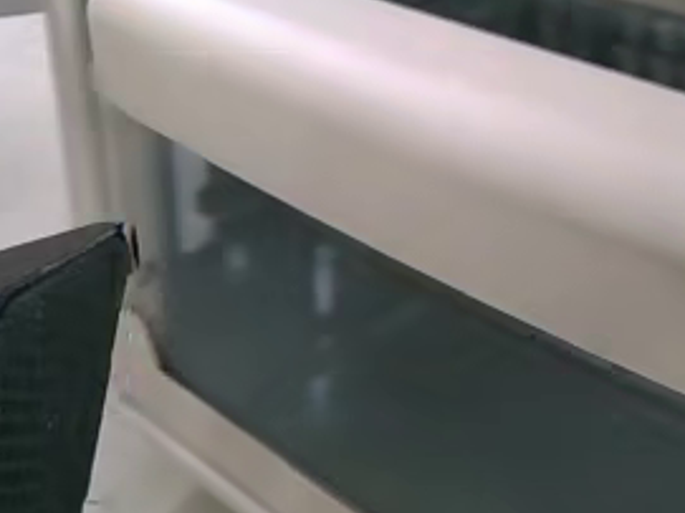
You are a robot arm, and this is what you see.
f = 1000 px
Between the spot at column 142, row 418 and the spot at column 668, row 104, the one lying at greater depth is the spot at column 142, row 418.
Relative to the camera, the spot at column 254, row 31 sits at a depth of 15 cm.
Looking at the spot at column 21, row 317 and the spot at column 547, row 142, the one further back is the spot at column 547, row 142.
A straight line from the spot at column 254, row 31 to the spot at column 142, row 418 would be 13 cm long.
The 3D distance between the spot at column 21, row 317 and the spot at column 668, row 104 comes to 8 cm.
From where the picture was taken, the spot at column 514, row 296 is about 12 cm away.
